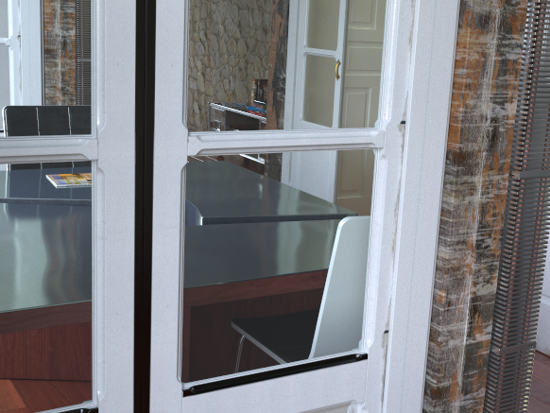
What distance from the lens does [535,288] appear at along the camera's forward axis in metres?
1.81

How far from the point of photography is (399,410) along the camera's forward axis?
1739 mm

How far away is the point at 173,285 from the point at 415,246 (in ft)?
1.68

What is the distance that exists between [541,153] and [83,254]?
960mm

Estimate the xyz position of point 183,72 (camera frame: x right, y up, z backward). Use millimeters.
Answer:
(-146, 216, -1361)

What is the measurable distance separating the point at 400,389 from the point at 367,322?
17cm

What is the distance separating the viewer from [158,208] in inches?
54.5

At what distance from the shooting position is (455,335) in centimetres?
175

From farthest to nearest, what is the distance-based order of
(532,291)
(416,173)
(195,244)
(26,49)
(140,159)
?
(532,291) → (416,173) → (195,244) → (140,159) → (26,49)

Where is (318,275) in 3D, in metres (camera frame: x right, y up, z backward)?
(0.08, -0.13, -1.59)

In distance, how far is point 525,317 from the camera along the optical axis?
182 centimetres

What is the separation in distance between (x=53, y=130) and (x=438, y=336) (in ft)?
2.95

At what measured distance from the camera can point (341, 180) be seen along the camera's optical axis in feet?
5.15

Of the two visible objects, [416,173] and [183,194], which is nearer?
[183,194]

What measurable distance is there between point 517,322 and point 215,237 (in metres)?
0.75

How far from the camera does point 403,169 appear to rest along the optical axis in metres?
1.61

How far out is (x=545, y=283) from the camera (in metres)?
3.57

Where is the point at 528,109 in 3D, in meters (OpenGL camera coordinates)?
(0.52, 0.20, -1.70)

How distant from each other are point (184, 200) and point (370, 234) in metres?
0.41

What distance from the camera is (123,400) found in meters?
1.43

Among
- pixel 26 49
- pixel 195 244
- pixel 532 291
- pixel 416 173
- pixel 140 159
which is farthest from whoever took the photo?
pixel 532 291

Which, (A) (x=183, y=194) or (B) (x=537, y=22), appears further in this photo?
(B) (x=537, y=22)
